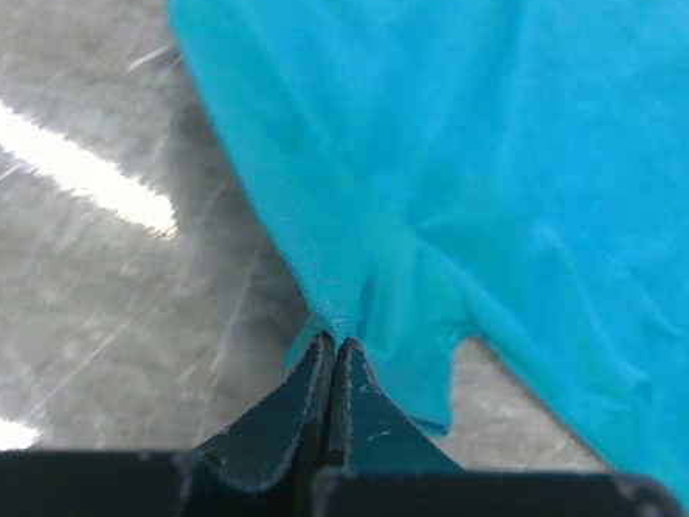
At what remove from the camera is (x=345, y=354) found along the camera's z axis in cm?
12.8

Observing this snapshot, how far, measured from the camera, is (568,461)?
0.280 meters

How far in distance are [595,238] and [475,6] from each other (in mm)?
121

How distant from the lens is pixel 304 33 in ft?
0.804

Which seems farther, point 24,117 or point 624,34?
point 624,34

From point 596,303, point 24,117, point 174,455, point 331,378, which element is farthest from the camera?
point 596,303

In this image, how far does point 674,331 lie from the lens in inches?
12.01

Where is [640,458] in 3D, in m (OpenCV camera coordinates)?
(0.146, 0.099, 0.290)

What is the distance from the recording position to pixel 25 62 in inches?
8.26

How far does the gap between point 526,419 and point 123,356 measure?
17.6 centimetres

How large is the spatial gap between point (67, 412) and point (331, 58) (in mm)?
165

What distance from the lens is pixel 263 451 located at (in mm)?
79

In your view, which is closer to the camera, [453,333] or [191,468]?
[191,468]

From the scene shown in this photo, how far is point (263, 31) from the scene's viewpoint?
238 mm

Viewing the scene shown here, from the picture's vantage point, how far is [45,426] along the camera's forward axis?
0.670ft

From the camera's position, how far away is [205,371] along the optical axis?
224mm

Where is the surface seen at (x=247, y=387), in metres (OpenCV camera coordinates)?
(-0.037, 0.049, 0.229)

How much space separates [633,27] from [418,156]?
0.149 m

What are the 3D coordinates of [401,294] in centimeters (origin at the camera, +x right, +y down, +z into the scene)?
(2.3, 1.5, 24.7)

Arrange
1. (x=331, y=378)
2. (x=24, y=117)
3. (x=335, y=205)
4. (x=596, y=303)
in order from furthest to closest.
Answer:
1. (x=596, y=303)
2. (x=335, y=205)
3. (x=24, y=117)
4. (x=331, y=378)

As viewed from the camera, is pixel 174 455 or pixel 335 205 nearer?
pixel 174 455

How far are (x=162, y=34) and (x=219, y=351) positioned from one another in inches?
4.65

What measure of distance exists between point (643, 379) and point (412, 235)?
142mm
